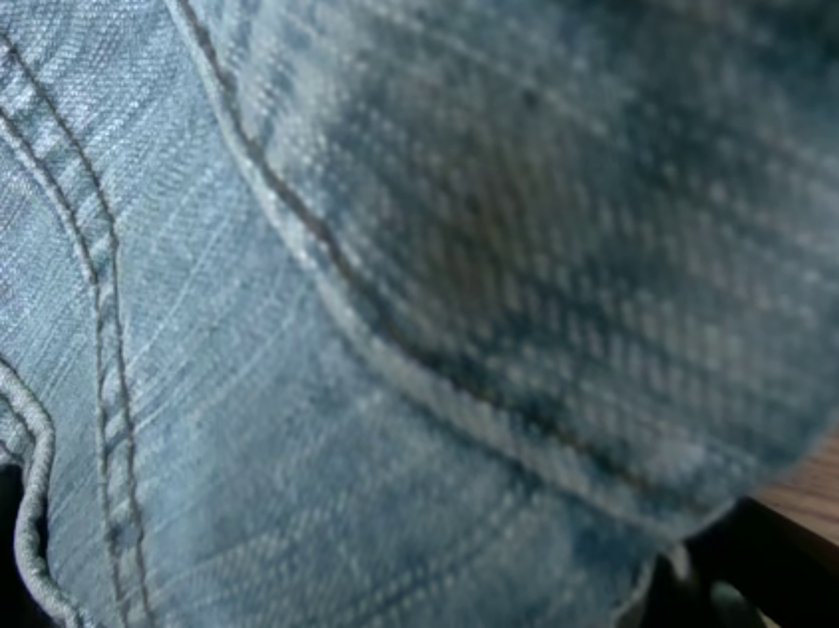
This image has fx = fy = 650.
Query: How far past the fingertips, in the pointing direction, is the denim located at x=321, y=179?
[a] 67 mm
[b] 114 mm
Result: a
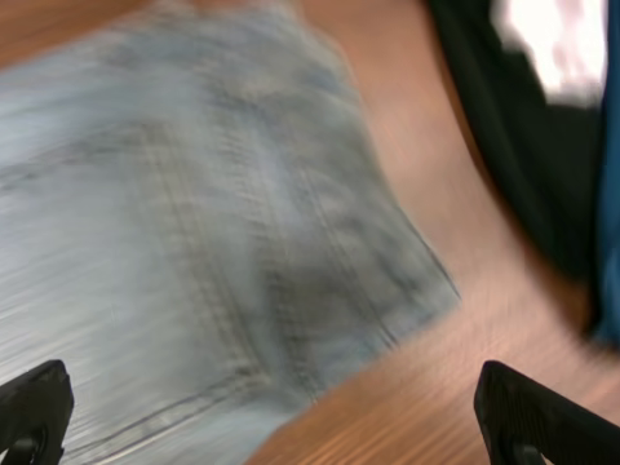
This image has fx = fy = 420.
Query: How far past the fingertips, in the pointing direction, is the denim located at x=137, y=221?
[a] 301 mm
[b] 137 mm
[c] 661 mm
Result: b
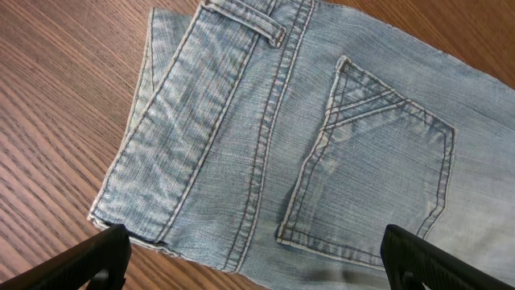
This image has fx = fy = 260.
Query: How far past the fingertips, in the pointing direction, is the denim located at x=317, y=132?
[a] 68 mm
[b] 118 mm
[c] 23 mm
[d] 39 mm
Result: b
